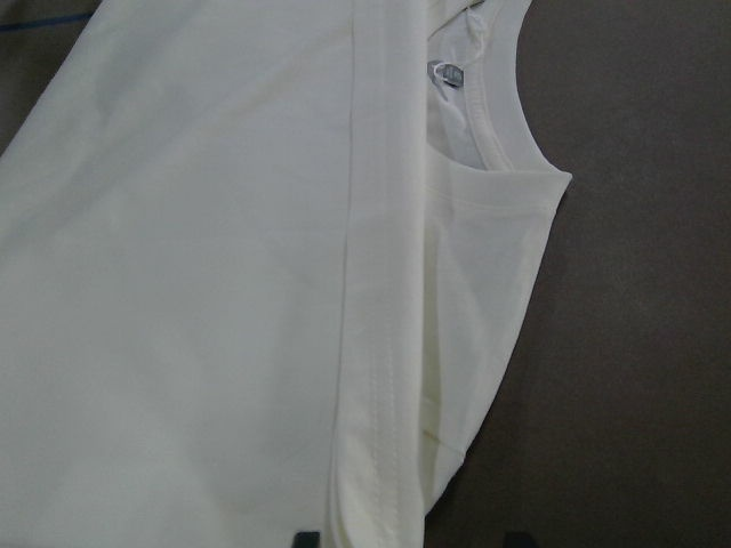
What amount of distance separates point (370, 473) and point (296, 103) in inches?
8.68

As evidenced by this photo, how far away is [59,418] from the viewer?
0.229 meters

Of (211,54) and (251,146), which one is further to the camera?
(211,54)

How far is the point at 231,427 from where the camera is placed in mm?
215

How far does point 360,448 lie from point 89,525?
4.24 inches

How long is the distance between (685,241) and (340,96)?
0.198 metres

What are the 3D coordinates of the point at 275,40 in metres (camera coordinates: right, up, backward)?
(-0.062, 0.158, -0.360)

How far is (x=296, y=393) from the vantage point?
21.8 centimetres

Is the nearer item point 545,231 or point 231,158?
point 545,231

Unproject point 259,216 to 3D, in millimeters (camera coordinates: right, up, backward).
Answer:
(-56, 29, -275)

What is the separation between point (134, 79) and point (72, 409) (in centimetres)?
24.1

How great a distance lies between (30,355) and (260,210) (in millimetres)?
131

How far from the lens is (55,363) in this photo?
247mm

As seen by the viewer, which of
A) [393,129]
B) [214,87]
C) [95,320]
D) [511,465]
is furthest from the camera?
[214,87]

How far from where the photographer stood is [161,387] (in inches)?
9.09

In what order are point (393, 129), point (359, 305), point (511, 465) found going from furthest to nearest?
1. point (393, 129)
2. point (359, 305)
3. point (511, 465)

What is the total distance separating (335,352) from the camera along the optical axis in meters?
0.224

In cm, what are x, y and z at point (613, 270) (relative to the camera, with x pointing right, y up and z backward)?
(10.3, 0.1, -22.0)

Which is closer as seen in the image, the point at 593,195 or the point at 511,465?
the point at 511,465

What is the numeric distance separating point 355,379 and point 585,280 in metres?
0.104

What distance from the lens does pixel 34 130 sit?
0.348m

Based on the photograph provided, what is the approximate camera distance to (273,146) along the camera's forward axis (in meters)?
0.302

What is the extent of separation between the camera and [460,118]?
280mm
